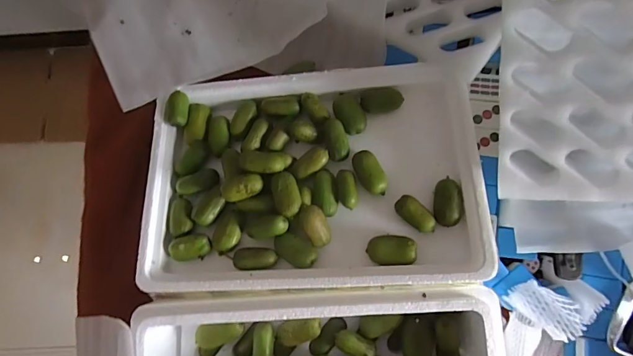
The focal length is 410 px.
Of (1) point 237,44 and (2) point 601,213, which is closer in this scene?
(2) point 601,213

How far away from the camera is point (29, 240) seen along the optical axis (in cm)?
110.1

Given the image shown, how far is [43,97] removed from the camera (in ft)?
3.740

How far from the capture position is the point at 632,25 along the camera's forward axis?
287mm

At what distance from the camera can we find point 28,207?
110.6 cm

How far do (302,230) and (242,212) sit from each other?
2.83 inches

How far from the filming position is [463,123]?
412mm

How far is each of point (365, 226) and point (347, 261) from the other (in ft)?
0.132

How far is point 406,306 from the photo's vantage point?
1.193ft

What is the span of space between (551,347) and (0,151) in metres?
1.335

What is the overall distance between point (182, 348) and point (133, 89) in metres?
0.296

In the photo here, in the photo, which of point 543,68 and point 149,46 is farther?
point 149,46

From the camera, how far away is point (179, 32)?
1.608 feet

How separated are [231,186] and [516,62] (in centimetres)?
27.9

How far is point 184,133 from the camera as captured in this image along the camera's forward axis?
0.467m

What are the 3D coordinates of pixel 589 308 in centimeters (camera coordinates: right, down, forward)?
(27.0, 12.9, 40.2)

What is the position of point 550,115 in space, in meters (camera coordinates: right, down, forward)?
(0.195, -0.052, 0.339)

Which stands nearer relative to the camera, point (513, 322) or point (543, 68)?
point (543, 68)

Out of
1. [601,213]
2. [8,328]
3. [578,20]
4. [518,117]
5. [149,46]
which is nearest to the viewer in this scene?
[578,20]

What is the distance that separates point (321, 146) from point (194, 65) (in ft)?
0.600

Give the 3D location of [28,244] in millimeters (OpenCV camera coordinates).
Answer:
(-780, 179, 1100)

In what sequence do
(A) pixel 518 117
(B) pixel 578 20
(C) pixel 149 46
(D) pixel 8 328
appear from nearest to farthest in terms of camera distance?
(B) pixel 578 20 < (A) pixel 518 117 < (C) pixel 149 46 < (D) pixel 8 328

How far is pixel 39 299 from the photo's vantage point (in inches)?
42.21
